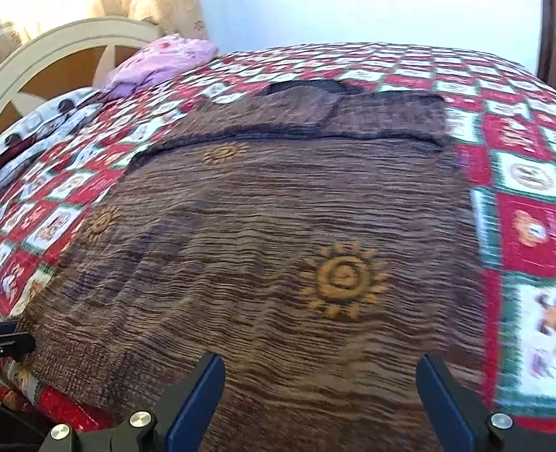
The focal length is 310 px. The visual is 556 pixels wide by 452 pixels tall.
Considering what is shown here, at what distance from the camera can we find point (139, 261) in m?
0.243

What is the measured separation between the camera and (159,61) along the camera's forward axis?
1249mm

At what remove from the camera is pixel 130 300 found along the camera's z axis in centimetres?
21.4

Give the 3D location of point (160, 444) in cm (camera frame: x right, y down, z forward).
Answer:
(-3.2, 5.2, 5.8)

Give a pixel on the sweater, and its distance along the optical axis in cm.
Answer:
(296, 280), 18.9 cm

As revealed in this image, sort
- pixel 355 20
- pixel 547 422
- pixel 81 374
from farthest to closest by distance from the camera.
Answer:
pixel 355 20 → pixel 81 374 → pixel 547 422

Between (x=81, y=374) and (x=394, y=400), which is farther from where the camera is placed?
(x=81, y=374)

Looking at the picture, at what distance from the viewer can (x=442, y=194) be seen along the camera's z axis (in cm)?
22.1

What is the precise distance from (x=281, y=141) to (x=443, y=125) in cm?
19.2

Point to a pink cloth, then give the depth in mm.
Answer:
(161, 60), 1255 mm

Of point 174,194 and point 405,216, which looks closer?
point 405,216

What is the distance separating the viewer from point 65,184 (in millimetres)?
459

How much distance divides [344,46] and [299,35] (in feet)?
3.992

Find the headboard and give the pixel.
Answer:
(17, 80)

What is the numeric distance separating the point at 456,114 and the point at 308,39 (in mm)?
2211

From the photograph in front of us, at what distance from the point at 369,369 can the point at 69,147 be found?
3.035ft

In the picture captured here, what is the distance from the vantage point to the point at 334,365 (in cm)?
13.7

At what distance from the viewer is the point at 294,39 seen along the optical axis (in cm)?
217.0

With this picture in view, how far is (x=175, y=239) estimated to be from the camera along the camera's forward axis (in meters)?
0.249

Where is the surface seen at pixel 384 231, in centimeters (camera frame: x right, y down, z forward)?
(7.3, 0.3, 20.3)
